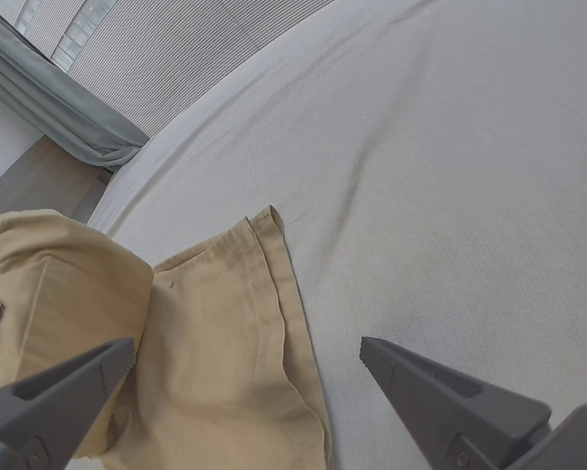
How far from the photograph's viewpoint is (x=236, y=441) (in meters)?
0.138

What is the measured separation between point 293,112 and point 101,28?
1206mm

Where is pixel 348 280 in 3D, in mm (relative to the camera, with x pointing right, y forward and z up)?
(38, 168, -31)

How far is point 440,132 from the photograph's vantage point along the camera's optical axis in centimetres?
18.5

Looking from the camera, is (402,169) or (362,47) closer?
(402,169)

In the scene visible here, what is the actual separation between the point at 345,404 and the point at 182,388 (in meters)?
0.145

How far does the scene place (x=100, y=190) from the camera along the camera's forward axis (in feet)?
3.486

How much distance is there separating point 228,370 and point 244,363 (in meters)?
0.017

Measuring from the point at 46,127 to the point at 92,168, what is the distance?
34.0cm

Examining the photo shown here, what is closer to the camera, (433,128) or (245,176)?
(433,128)

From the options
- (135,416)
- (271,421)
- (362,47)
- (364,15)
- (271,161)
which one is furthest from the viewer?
(364,15)

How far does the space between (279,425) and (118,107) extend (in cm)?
147.1

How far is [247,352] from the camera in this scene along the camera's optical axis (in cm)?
17.6

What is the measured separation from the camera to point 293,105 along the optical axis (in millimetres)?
351

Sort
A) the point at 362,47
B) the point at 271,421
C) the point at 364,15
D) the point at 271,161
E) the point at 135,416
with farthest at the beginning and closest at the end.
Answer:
the point at 364,15 > the point at 362,47 > the point at 271,161 > the point at 135,416 > the point at 271,421

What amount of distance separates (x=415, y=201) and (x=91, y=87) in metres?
1.501

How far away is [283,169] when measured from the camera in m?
0.274

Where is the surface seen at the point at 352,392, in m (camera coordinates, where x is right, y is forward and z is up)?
(0.037, 0.128, -0.089)

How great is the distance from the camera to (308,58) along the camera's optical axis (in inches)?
17.53

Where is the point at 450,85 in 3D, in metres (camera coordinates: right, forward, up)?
(0.164, 0.203, 0.144)

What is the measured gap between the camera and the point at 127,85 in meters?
0.913

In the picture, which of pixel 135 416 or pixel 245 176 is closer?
pixel 135 416

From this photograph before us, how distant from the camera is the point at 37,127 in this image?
0.739m
